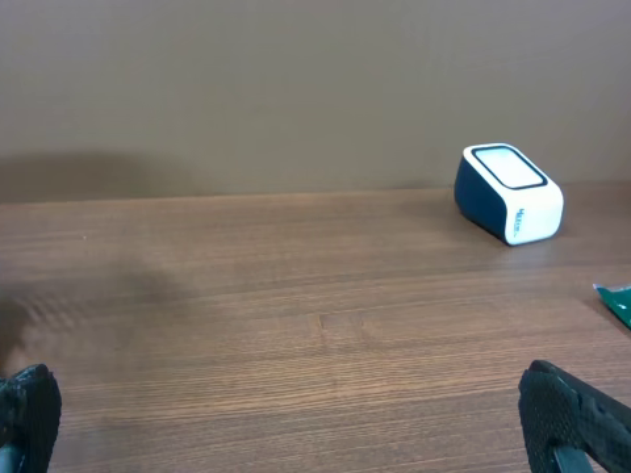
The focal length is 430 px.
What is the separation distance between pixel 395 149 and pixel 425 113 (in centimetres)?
6.4

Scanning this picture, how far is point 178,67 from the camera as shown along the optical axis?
53.1 cm

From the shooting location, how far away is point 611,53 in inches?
23.95

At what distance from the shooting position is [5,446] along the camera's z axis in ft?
0.237

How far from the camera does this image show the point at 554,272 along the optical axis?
461 mm

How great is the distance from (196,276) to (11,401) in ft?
1.190

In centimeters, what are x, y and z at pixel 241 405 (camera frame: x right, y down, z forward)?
(-5.2, 11.8, 29.6)

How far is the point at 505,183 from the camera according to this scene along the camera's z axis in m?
0.509

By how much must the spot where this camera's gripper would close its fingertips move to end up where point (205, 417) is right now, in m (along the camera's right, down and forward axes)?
(-0.071, 0.089, 0.191)

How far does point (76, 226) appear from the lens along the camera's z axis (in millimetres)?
518

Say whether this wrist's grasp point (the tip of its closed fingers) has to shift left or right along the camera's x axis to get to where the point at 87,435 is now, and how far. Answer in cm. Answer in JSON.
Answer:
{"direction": "left", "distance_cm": 14.4}

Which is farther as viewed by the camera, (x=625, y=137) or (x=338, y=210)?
(x=625, y=137)

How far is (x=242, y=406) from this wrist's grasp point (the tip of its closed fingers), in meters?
0.222

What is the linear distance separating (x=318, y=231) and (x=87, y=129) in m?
0.335

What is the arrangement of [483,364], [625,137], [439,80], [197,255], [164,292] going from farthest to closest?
[625,137] → [439,80] → [197,255] → [164,292] → [483,364]

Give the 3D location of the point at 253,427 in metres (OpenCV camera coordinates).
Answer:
(-0.042, 0.127, 0.281)

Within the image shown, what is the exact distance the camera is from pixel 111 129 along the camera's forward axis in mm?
555

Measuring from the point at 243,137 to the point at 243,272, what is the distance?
22.8 cm

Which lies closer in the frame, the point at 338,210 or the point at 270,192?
the point at 338,210

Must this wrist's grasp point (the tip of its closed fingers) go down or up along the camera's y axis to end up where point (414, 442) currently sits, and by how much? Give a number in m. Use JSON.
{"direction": "down", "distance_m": 0.099}

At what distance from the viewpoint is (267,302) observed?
1.309 feet

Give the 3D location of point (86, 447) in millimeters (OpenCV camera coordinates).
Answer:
(-146, 134, 263)

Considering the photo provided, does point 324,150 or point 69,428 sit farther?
point 324,150

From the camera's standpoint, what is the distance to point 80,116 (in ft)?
1.776

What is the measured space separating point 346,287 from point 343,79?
11.71 inches

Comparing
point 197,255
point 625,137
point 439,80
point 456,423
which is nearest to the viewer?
point 456,423

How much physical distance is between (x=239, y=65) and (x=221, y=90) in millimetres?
40
